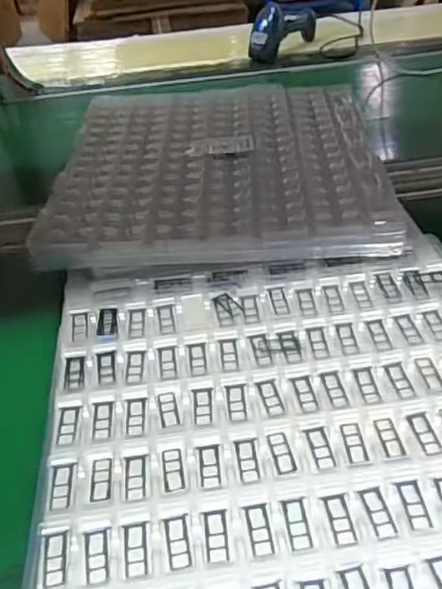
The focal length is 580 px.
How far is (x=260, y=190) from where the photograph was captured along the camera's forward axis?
2.127 feet

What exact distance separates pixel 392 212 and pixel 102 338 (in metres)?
0.319

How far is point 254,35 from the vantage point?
3.862 feet

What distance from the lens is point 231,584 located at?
36.2 cm

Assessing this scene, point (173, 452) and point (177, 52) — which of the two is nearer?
point (173, 452)

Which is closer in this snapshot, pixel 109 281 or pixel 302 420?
pixel 302 420

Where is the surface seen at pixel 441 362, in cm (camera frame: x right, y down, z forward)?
(19.1, 5.9, 49.1)

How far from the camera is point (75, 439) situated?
0.463 m

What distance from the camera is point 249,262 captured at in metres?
0.600

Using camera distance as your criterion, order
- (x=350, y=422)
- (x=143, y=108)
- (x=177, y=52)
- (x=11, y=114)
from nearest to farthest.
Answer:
1. (x=350, y=422)
2. (x=143, y=108)
3. (x=11, y=114)
4. (x=177, y=52)

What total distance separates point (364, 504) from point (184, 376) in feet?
0.610

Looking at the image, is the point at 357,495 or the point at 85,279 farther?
the point at 85,279

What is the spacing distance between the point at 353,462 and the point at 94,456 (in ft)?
0.651

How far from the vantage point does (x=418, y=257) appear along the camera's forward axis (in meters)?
0.597

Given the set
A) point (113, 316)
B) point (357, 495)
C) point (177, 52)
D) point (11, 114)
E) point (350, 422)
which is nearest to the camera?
point (357, 495)

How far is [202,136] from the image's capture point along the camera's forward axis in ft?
2.536

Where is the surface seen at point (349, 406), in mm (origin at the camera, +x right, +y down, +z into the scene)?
(105, 91, 465)

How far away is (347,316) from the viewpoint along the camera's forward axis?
540 mm

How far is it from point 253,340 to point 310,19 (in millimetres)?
951

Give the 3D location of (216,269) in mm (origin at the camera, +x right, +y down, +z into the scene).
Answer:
(-5, -26, 600)

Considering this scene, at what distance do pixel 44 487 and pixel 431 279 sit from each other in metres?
0.403

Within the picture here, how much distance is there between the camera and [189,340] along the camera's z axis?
536mm

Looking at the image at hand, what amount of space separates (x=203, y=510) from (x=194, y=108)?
0.623 metres
